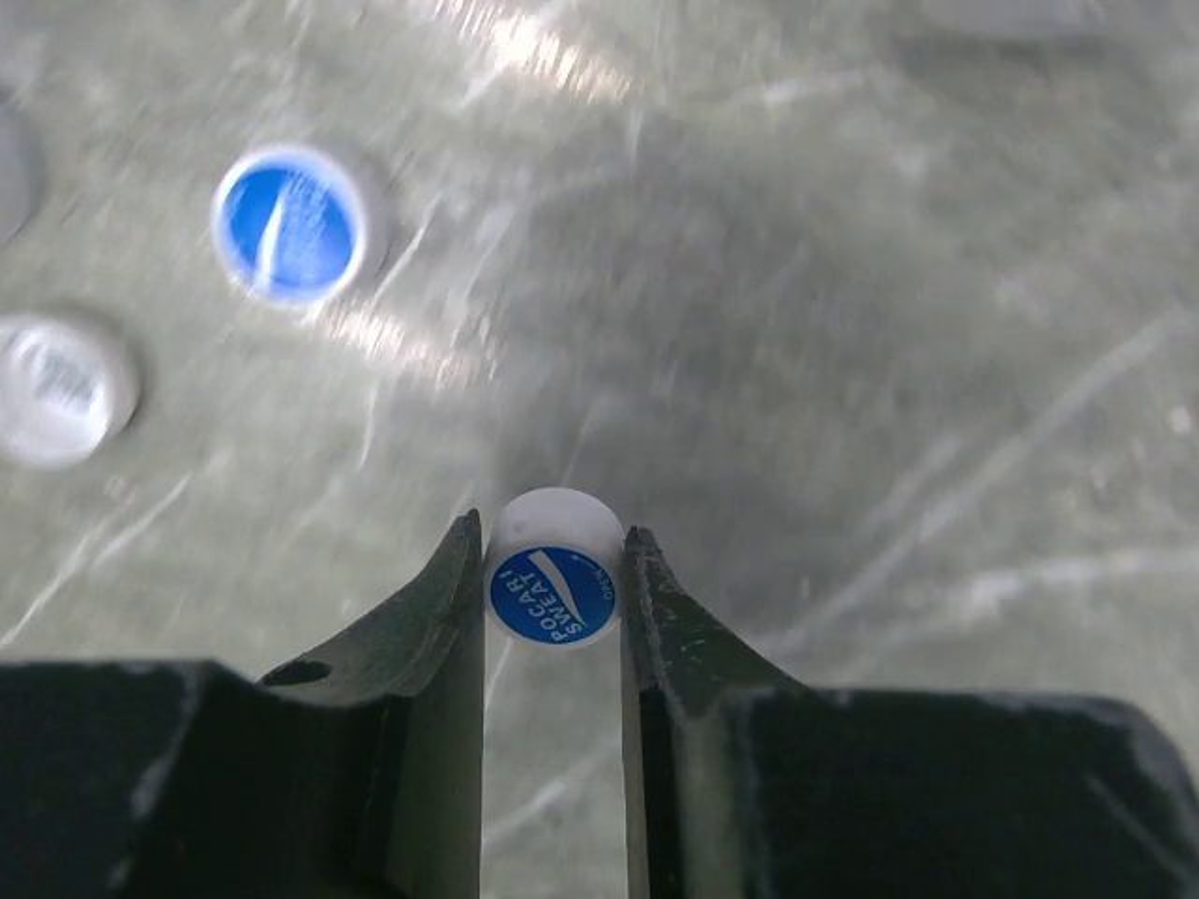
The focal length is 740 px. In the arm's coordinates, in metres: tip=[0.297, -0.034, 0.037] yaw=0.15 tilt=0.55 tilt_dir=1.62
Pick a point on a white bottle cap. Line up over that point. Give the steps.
White bottle cap: pixel (555, 585)
Spot straight below the gripper: (567, 541)
Error right in the picture ≈ -0.002 m
Error up in the picture ≈ -0.003 m
Picture right, in the arm's axes = (cos(yaw), sin(yaw)) = (cos(0.15), sin(0.15)) = (0.989, 0.149)
Picture up, in the arm's axes = (-sin(yaw), cos(yaw)) = (-0.149, 0.989)
Move = error right × picture right + error up × picture up = -0.002 × (0.989, 0.149) + (-0.003) × (-0.149, 0.989) = (-0.002, -0.003) m
Target = tip + move = (0.297, -0.034) + (-0.002, -0.003) = (0.295, -0.037) m
Length of the move = √((-0.002)² + (-0.003)²) = 0.004 m
Already lined up (within 0.02 m)? 0.004 < 0.02, so yes
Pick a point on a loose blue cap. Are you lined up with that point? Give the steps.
Loose blue cap: pixel (291, 225)
Spot straight below the gripper: (567, 541)
Error right in the picture ≈ -0.052 m
Error up in the picture ≈ 0.060 m
Picture right, in the arm's axes = (cos(yaw), sin(yaw)) = (cos(0.15), sin(0.15)) = (0.989, 0.149)
Picture up, in the arm's axes = (-sin(yaw), cos(yaw)) = (-0.149, 0.989)
Move = error right × picture right + error up × picture up = -0.052 × (0.989, 0.149) + 0.060 × (-0.149, 0.989) = (-0.060, 0.052) m
Target = tip + move = (0.297, -0.034) + (-0.060, 0.052) = (0.237, 0.018) m
Length of the move = √((-0.060)² + 0.052²) = 0.079 m
Lined up (within 0.02 m)? 0.079 ≥ 0.02, so no
